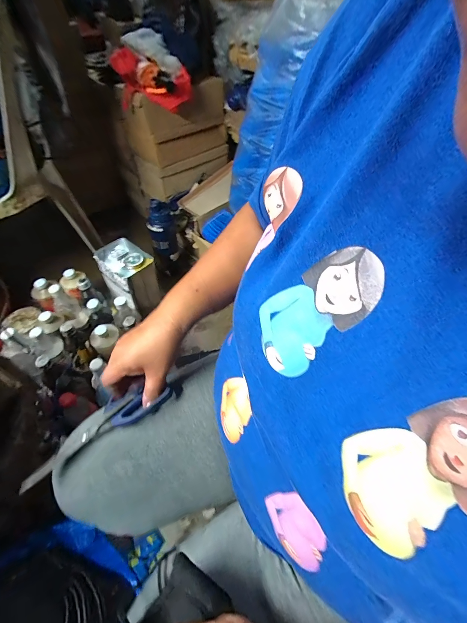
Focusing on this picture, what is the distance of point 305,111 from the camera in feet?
0.643

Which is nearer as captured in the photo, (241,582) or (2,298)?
(241,582)

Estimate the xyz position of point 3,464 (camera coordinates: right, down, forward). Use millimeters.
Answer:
(-365, 243, 449)

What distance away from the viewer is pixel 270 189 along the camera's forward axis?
206 mm

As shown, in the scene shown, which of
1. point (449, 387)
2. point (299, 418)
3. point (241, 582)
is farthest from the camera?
point (241, 582)

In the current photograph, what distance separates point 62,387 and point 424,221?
74.4cm

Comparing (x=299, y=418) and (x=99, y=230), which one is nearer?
(x=299, y=418)

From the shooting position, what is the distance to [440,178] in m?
0.132

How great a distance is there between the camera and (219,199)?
46.64 inches

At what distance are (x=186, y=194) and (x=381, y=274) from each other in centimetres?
106.6

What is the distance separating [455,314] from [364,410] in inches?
2.55

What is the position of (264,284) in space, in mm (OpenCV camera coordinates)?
(22, -19, 204)

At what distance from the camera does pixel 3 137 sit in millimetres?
642

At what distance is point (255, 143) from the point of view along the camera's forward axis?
29.76 inches

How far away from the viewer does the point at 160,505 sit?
34.8cm

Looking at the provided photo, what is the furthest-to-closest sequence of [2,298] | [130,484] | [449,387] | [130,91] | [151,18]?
[151,18] > [130,91] > [2,298] > [130,484] > [449,387]

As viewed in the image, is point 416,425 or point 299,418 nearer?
point 416,425

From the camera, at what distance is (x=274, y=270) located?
19.9 cm

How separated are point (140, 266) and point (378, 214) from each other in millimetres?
741

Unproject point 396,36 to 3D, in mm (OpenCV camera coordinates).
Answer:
(85, -143, 147)

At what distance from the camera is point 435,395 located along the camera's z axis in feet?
0.438

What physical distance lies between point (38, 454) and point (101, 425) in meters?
0.234
